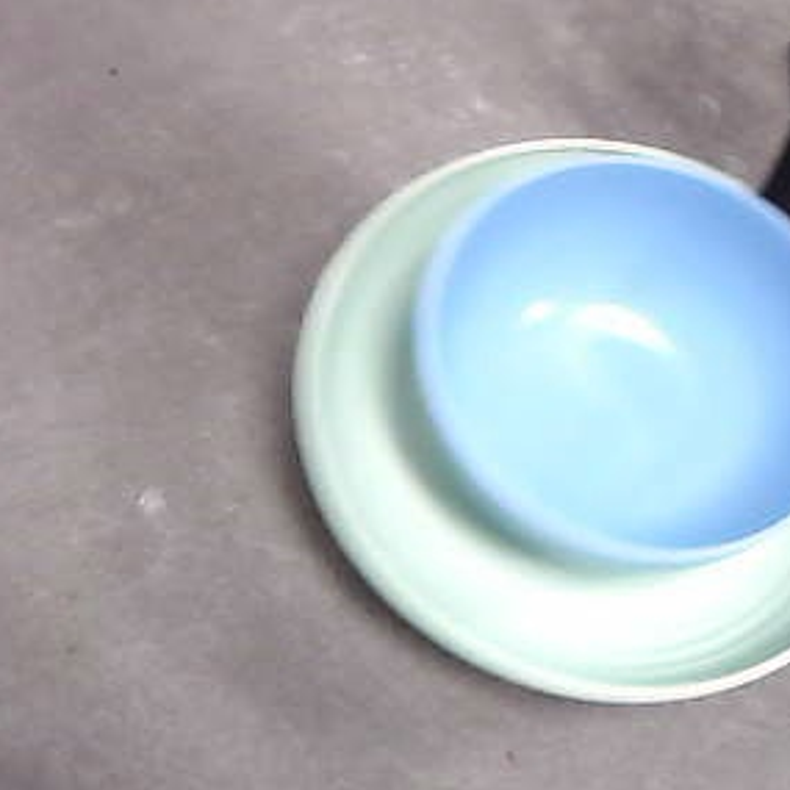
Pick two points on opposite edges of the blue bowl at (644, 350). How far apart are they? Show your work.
Actual size ~ 14.5 cm
Edge pixels: (521, 184), (757, 536)
Size in pixels = sqrt((757 - 521)**2 + (536 - 184)**2) = 424 px
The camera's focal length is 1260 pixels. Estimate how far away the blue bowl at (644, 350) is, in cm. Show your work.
Distance = focal length * actual size / size in pixels = 1260 * 14.5 / 424 = 43.1 cm
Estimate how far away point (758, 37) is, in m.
0.63
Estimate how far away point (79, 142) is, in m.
0.51
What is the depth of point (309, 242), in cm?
50.0
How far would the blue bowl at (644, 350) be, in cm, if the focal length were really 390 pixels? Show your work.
Distance = focal length * actual size / size in pixels = 390 * 14.5 / 424 = 13.3 cm
